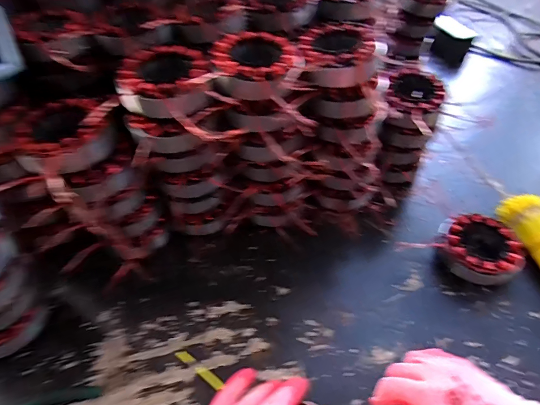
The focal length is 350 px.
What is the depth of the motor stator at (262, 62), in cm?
36.6
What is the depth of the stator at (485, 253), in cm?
43.9
